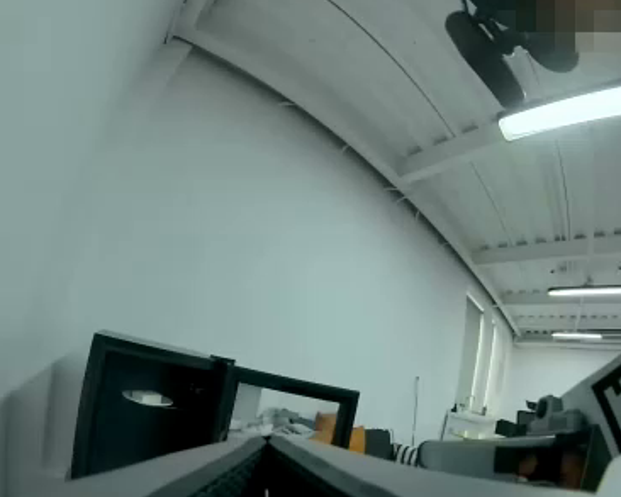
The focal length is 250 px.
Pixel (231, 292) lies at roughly one hundred twenty-two centimetres from the camera.
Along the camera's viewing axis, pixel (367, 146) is two hundred centimetres out.
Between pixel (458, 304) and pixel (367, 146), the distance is two hundred twenty centimetres.
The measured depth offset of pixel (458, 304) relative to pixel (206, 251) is one hundred seventy-seven centimetres.
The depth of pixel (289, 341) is one hundred thirty-six centimetres.
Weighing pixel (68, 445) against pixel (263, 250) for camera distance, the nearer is pixel (68, 445).
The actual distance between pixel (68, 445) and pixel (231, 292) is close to one hundred three centimetres.
